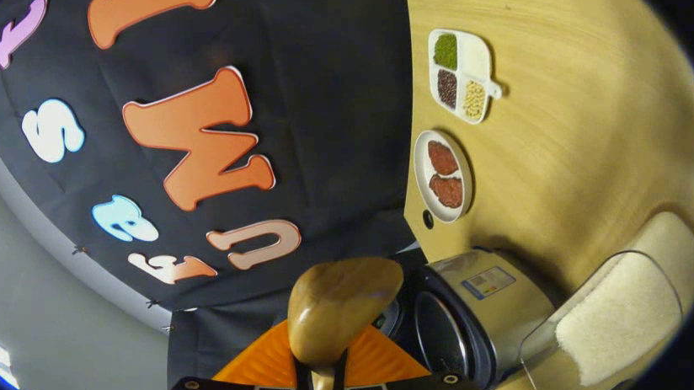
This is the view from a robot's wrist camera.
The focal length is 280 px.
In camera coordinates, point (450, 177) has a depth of 53.7 cm.
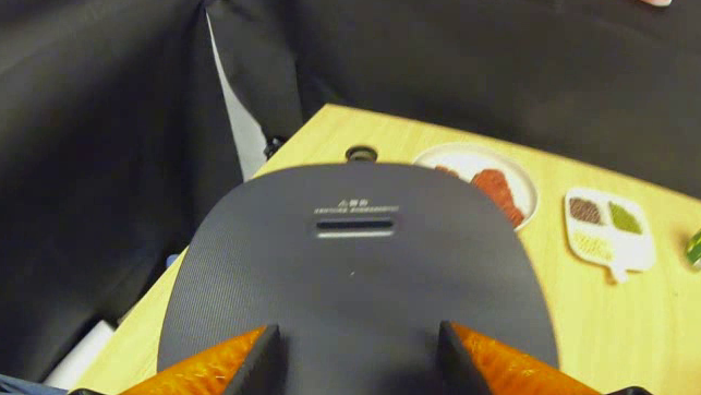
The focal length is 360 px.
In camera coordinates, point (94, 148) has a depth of 61.4 cm.
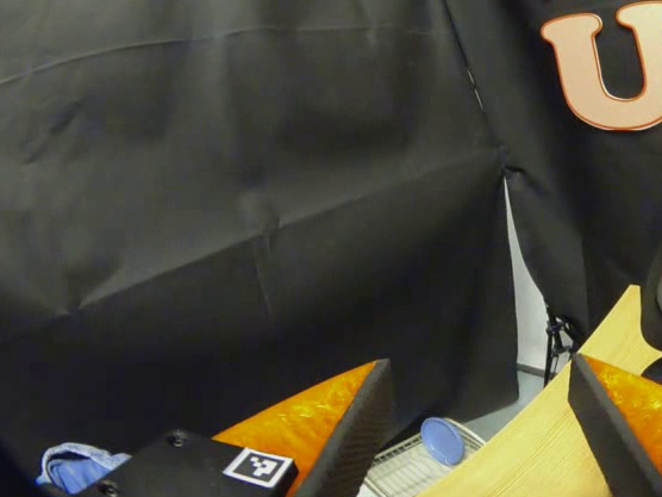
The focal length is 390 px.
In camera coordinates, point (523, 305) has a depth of 113.4 cm.
